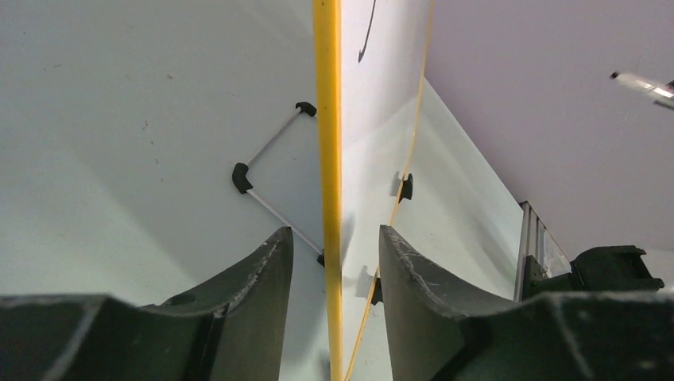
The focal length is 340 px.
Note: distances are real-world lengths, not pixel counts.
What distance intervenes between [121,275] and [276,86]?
250 mm

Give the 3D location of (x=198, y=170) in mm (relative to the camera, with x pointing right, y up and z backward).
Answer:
(-106, 16, -257)

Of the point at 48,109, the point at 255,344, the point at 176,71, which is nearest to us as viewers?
the point at 255,344

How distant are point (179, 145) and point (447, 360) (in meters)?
0.249

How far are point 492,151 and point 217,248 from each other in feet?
2.339

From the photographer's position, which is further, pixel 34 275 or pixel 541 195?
pixel 541 195

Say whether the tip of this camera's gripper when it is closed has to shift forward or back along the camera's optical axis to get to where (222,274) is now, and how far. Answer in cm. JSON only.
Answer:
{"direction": "back", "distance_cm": 5.9}

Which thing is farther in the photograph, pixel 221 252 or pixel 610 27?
pixel 610 27

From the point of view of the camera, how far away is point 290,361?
0.761 feet

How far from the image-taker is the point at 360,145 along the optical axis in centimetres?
13.8

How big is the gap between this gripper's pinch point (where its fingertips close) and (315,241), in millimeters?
156

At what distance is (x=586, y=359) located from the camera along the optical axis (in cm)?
3.1

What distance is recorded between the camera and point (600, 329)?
32 millimetres

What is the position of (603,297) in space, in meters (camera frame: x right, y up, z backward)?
(0.027, -0.011, -0.034)

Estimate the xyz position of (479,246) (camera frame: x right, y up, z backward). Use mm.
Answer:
(214, -85, -521)

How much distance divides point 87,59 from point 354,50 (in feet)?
0.764

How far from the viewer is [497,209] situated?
0.656 metres

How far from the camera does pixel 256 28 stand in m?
0.400

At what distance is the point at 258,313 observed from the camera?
3.50 inches

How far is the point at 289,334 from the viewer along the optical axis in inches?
9.51

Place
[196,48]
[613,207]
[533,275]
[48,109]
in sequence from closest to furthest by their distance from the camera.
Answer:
[48,109] → [196,48] → [533,275] → [613,207]

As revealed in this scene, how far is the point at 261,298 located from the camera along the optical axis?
0.300ft

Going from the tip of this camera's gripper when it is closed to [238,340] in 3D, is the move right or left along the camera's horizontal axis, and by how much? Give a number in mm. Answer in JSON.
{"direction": "left", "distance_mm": 20}

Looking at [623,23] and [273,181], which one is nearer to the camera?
[273,181]

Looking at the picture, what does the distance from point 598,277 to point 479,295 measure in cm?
52.0

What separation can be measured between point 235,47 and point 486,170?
22.28 inches

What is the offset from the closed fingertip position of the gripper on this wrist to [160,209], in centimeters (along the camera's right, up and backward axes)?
(-11.6, 0.7, -7.4)
